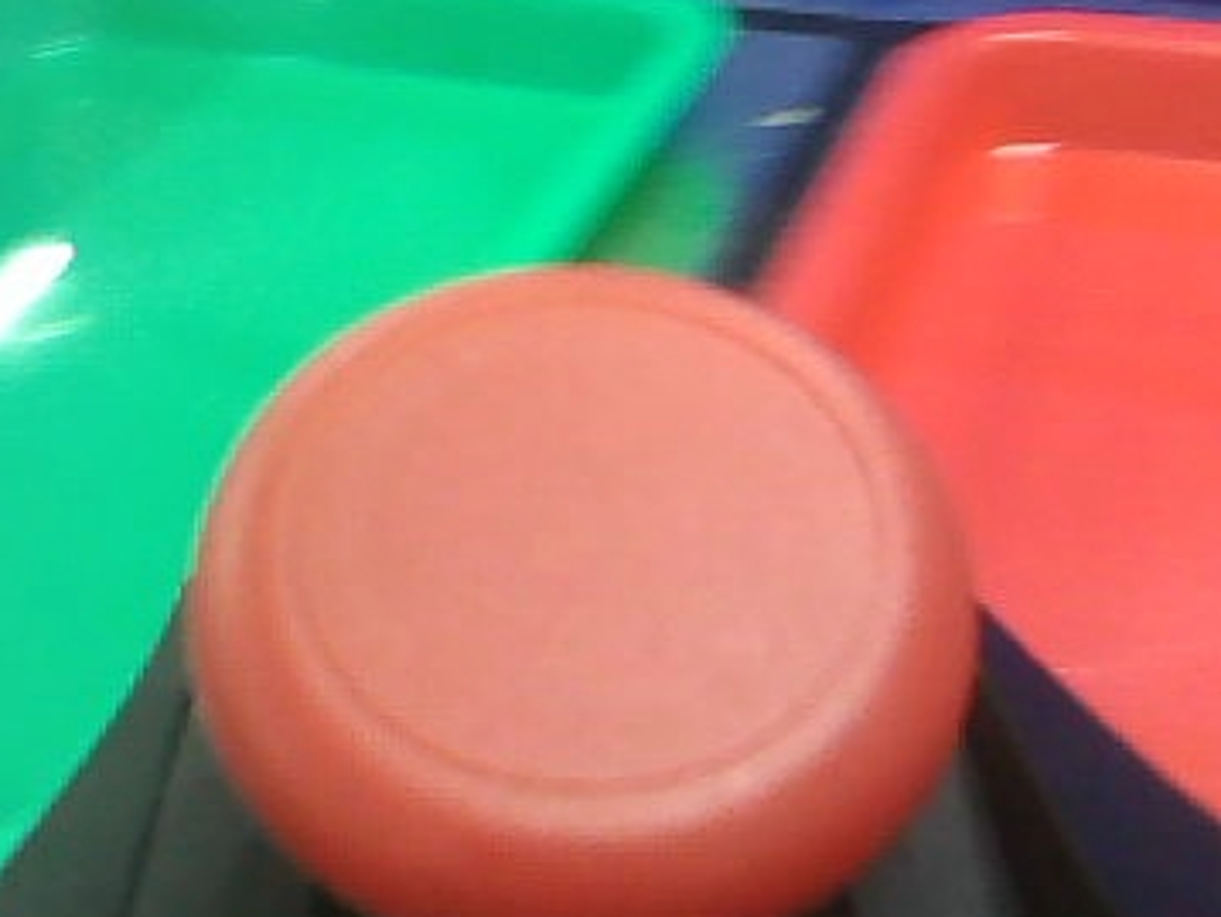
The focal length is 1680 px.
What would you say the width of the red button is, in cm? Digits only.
3.6
